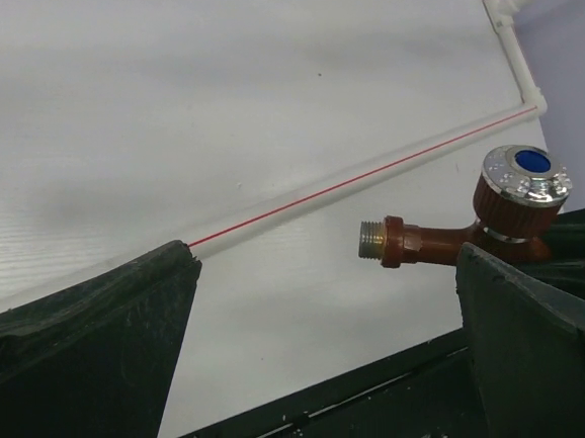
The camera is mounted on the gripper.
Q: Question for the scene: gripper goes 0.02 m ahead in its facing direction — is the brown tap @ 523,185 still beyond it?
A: Yes.
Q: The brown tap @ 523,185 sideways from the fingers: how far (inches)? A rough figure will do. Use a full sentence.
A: The sideways correction needed to align the end effector with the brown tap @ 523,185 is 3 in to the right.
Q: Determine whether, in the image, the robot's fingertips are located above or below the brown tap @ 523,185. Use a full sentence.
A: The robot's fingertips appear below the brown tap @ 523,185 in the image.
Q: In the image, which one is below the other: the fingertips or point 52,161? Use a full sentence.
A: The fingertips appear below point 52,161 in the image.
